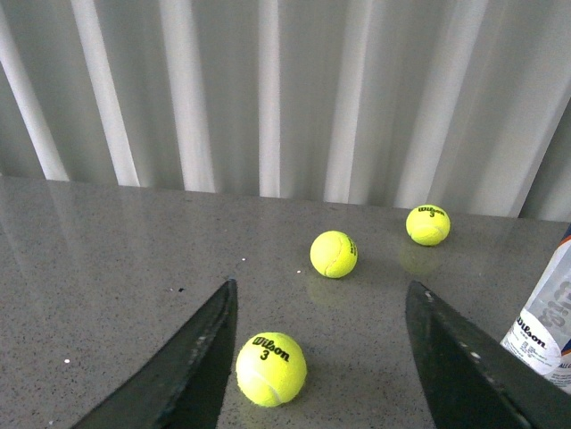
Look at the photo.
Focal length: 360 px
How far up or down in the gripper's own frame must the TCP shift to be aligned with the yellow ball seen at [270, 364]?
down: 20.6 centimetres
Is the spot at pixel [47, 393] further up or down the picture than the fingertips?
down
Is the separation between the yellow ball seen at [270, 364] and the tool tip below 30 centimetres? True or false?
true
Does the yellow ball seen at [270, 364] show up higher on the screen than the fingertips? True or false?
false
